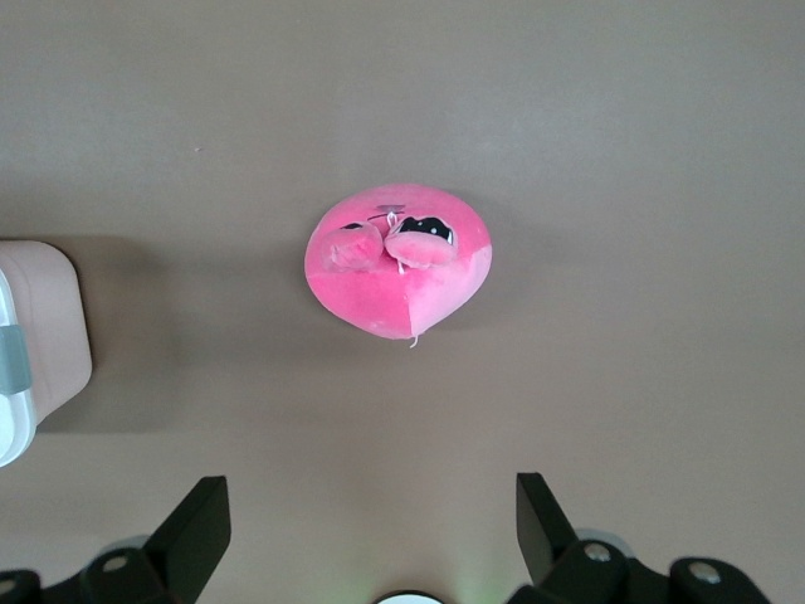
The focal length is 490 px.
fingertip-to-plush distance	24.1 cm
